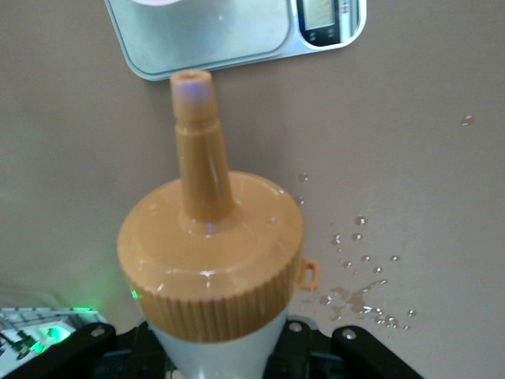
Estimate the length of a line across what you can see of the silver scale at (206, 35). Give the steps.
Actual span ≈ 19.5 cm
Opposite edges: (118, 40), (354, 40)
Span in pixels = 354 − 118 = 236 px
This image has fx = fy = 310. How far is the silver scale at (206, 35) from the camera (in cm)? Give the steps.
Distance = focal length × actual span / span in pixels = 310 × 19.5 / 236 = 25.6 cm
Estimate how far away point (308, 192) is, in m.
0.342
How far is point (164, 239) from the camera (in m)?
0.099
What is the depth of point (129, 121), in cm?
33.1
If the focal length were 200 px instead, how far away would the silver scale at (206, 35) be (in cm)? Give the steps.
Distance = focal length × actual span / span in pixels = 200 × 19.5 / 236 = 16.5 cm
